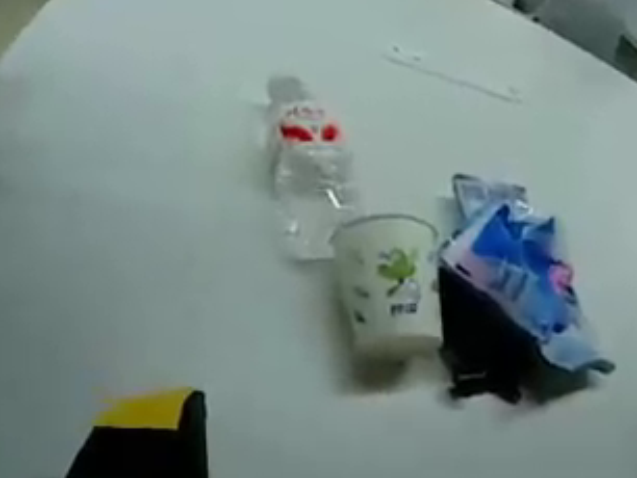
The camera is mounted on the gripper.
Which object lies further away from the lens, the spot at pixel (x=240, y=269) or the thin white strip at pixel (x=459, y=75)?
thin white strip at pixel (x=459, y=75)

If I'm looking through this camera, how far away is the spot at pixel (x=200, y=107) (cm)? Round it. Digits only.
38

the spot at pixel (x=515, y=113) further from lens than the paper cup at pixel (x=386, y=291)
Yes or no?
Yes.

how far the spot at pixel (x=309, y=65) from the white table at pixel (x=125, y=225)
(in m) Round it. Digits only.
0.30

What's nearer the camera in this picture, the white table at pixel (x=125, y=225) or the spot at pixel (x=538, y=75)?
white table at pixel (x=125, y=225)

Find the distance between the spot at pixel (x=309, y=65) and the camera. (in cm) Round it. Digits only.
49

